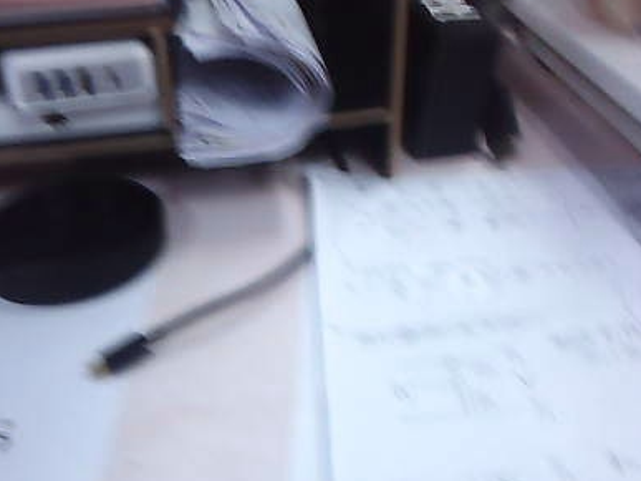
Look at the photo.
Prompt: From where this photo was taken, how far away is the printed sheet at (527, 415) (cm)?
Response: 29.4 centimeters

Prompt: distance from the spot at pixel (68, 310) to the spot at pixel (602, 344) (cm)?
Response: 24.2 centimeters

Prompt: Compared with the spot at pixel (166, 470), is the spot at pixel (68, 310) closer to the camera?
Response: No

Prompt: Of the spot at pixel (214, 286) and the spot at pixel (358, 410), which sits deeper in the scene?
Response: The spot at pixel (214, 286)

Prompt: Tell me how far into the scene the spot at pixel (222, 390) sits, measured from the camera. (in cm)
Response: 30.9 centimeters

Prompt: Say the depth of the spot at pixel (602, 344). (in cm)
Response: 32.8 centimeters

